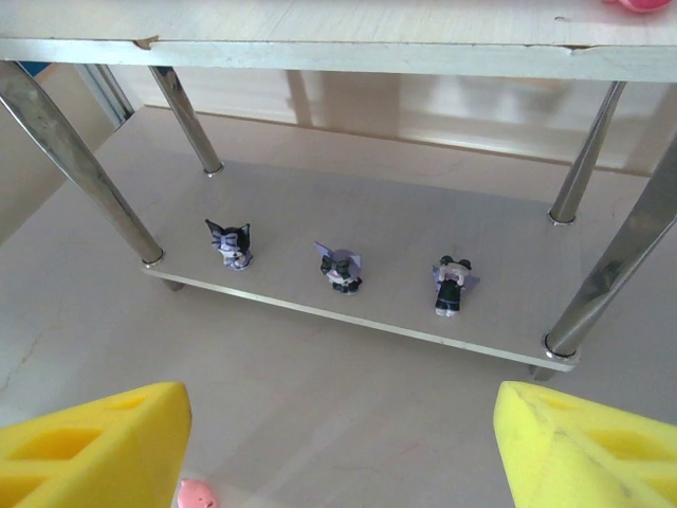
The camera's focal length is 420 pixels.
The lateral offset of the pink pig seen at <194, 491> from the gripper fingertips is 138 mm left.
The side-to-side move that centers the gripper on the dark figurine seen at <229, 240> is 119 mm left.
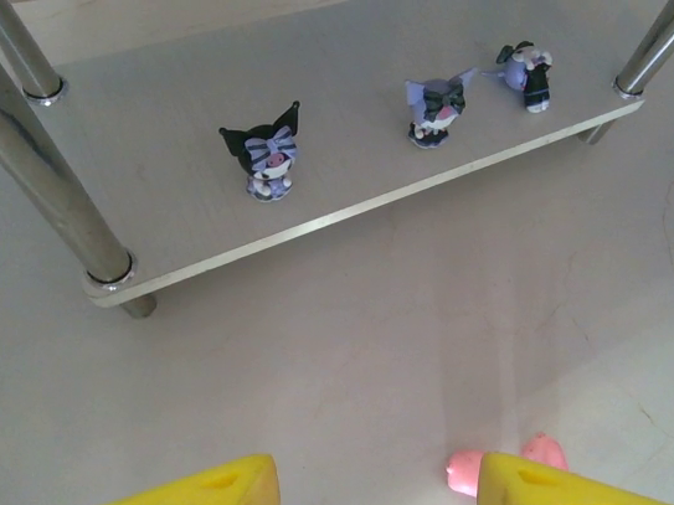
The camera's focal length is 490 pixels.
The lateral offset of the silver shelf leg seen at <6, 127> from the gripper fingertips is 144 mm left.
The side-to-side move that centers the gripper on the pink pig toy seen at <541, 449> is 119 mm right.
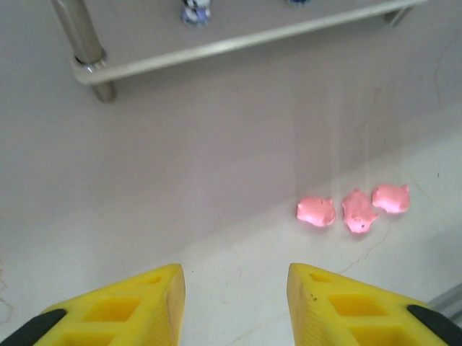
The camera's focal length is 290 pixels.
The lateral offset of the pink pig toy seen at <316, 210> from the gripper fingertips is 89 mm right.
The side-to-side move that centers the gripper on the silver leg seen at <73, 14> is 125 mm left.
